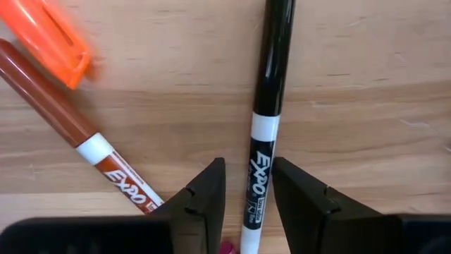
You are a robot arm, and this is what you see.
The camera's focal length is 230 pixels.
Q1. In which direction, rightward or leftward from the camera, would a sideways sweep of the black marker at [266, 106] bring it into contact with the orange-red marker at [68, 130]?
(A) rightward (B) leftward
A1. (B) leftward

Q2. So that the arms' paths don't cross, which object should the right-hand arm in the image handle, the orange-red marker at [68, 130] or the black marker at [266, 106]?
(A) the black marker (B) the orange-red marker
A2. (A) the black marker

